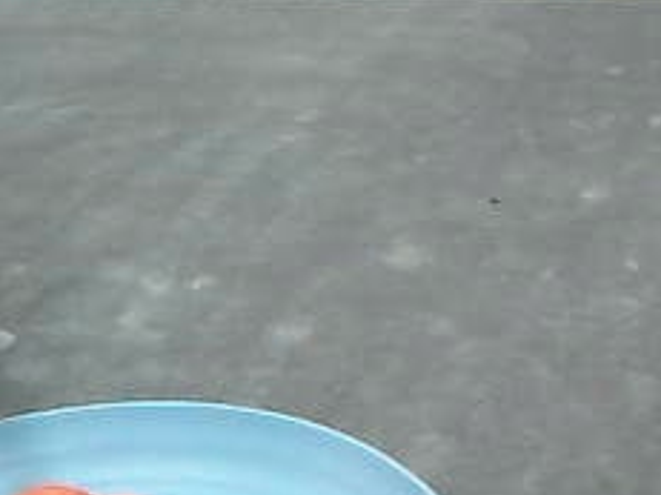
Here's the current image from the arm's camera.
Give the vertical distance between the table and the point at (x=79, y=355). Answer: Approximately 0 millimeters.
